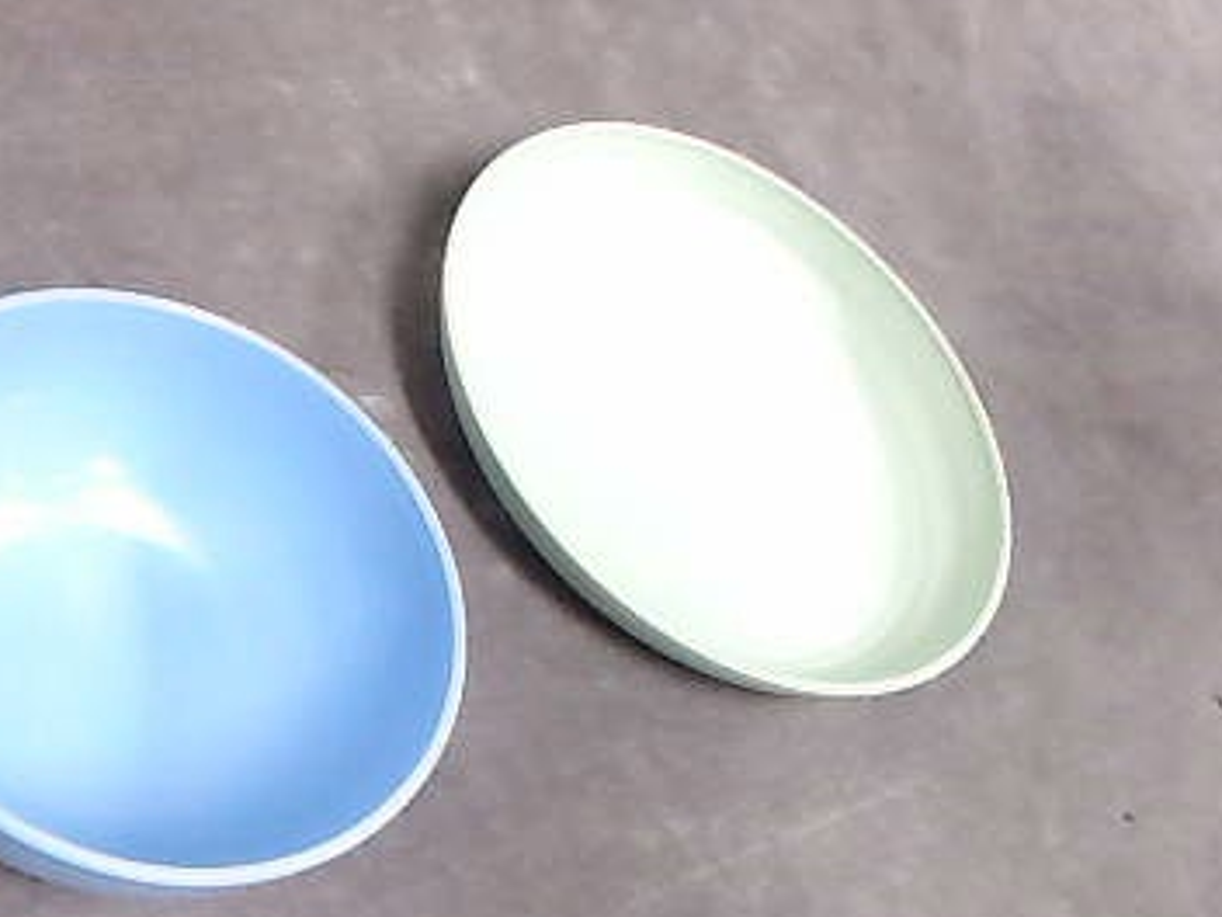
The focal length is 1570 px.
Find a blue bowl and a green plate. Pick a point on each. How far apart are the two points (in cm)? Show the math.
Blue bowl: pixel (140, 588), depth ≈ 36.8 cm
Green plate: pixel (727, 404), depth ≈ 50.1 cm
Gap in the image plane ≈ 17.9 cm
Depth gap = 50.1 - 36.8 = 13.3 cm
Total distance = √(gap in the image plane² + depth gap²) = √(17.9² + 13.3²) = 22.3 cm
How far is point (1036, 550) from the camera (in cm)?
54.3
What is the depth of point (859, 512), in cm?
50.1
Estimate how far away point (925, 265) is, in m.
0.59
